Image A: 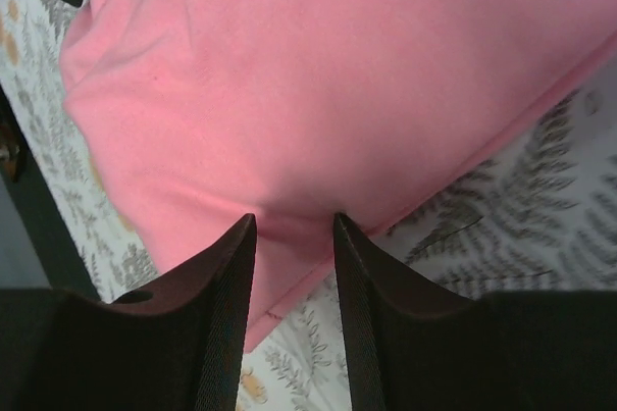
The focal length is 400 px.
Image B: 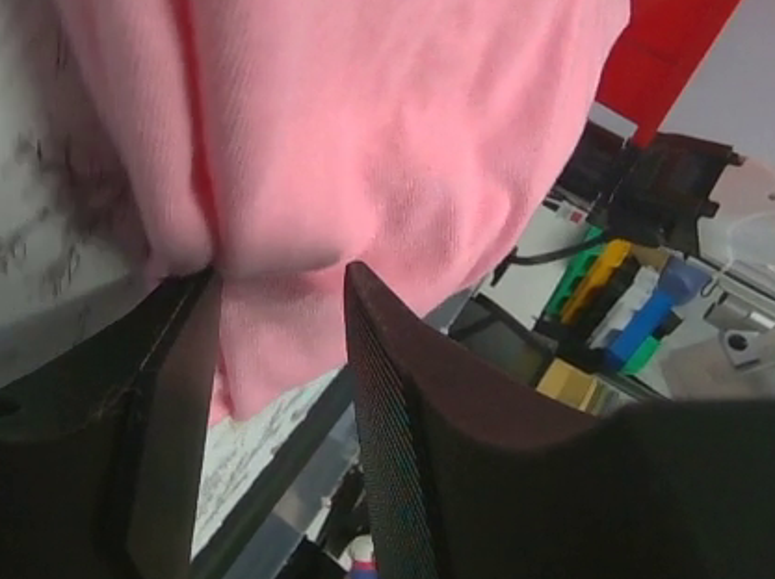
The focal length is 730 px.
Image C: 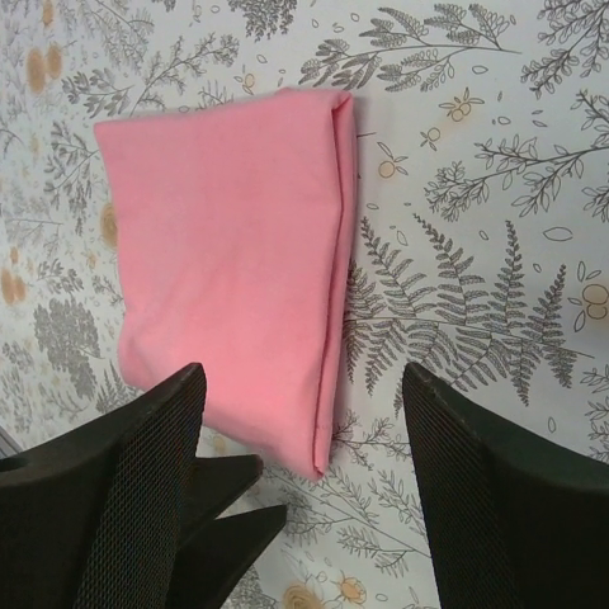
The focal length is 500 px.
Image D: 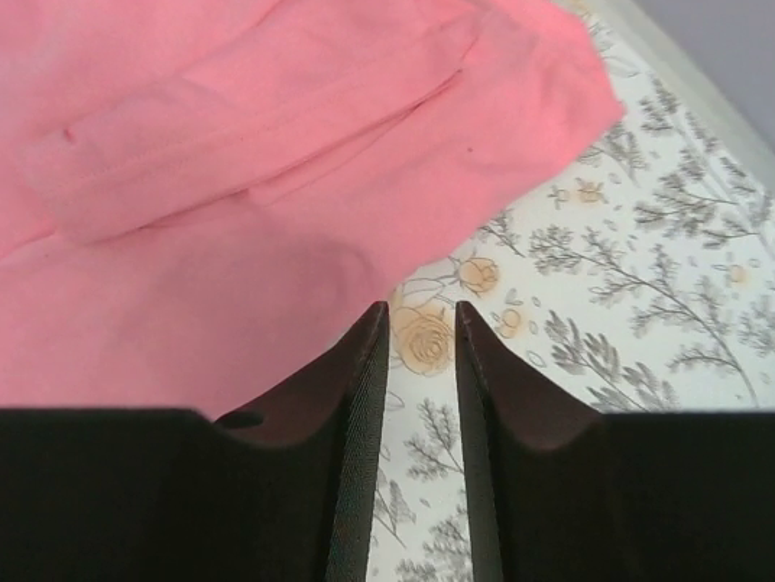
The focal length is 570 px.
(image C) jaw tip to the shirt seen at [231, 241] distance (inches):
6
